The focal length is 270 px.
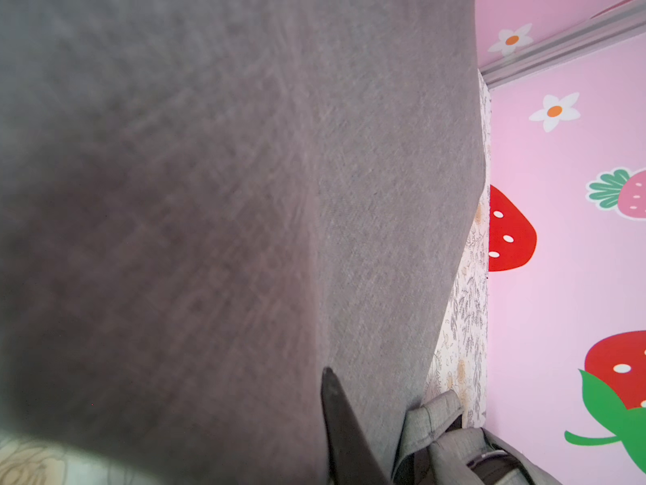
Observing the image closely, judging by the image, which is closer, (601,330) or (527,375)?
(601,330)

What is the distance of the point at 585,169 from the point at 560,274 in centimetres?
15.8

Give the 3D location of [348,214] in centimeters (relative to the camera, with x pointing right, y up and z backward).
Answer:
(1.4, 1.5, -16.1)

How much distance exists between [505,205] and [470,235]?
0.15m

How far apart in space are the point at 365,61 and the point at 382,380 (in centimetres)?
19.8

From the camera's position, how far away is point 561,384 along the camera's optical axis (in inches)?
16.99

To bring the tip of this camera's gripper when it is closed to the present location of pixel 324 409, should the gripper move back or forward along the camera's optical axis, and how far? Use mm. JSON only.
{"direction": "back", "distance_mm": 20}

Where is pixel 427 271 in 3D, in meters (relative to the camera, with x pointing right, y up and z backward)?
(0.095, -0.025, -0.263)

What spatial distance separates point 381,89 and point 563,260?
45.0 cm

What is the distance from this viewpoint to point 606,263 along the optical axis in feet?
1.41

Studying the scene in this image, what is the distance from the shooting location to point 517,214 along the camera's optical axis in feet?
1.67

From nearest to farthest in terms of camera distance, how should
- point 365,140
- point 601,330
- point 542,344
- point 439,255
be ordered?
point 365,140 → point 439,255 → point 601,330 → point 542,344

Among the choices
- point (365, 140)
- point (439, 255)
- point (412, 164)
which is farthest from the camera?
point (439, 255)

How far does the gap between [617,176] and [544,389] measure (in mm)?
310

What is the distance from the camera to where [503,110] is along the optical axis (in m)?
0.56

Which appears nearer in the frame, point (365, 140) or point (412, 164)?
point (365, 140)

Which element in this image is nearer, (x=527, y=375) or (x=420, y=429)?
(x=420, y=429)

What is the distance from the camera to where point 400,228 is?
0.21m

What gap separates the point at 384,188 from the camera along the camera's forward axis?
0.19 metres

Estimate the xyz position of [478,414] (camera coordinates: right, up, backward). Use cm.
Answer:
(22.2, -23.2, -42.4)

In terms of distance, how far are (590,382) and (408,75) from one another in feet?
1.54

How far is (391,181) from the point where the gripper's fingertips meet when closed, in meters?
0.15

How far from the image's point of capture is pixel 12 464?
0.08m

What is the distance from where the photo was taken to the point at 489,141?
0.54 meters

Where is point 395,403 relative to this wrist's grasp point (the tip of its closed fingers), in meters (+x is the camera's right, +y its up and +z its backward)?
(0.067, -0.071, -0.133)

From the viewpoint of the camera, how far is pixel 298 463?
0.07 meters

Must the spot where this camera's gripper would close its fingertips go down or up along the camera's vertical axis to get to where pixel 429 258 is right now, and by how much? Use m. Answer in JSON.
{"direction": "up", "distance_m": 0.035}
